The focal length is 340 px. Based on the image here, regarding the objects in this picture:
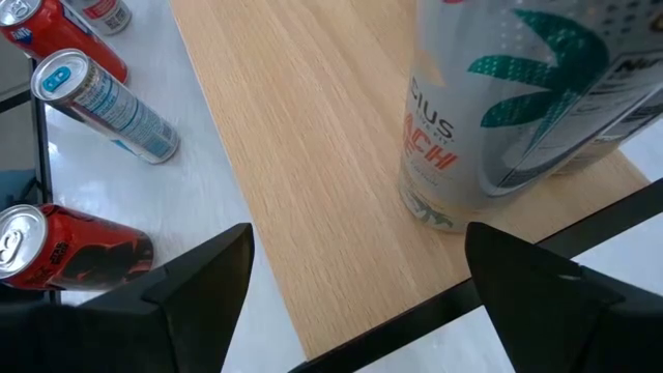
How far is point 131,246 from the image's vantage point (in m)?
0.313

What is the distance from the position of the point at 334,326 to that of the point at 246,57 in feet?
0.608

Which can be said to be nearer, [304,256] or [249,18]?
[304,256]

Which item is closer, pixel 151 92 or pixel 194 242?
pixel 194 242

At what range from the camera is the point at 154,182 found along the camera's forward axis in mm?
385

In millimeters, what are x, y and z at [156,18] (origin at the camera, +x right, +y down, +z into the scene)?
(-248, -240, 477)

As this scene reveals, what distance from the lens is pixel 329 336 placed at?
6.61 inches

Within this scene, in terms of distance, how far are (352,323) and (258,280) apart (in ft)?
0.593

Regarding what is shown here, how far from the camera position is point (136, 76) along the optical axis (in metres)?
0.445

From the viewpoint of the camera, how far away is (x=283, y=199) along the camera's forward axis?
0.197m

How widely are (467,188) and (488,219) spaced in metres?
0.054

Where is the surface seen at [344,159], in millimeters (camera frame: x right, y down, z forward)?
(8, -16, 199)

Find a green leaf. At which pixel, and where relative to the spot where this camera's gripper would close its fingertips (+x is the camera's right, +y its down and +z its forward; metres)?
(497, 115), offset (0.029, -0.035, -0.029)

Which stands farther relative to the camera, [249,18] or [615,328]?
[249,18]

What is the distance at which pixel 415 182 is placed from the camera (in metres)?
0.142

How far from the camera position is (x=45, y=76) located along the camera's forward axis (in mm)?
279

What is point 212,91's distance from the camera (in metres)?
0.231

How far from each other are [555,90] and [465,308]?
3.79 inches
